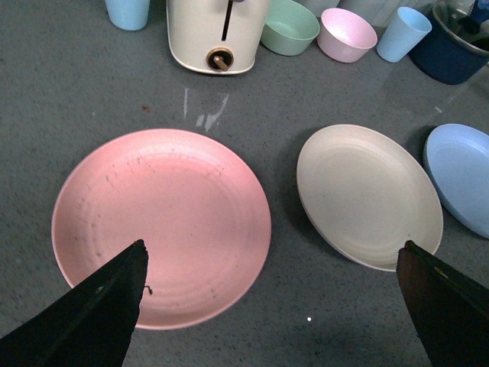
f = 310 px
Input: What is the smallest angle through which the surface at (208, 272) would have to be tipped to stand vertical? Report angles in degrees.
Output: 86°
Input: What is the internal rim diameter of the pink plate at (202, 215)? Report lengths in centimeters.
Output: 21.3 centimetres
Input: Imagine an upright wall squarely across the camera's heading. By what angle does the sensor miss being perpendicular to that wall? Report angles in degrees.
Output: 34°
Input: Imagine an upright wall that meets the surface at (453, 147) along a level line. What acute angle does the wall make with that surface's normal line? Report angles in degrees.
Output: 3°
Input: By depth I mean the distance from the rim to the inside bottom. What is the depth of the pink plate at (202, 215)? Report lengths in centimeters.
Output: 2.6 centimetres
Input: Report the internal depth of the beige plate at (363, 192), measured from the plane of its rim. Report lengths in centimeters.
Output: 2.0 centimetres
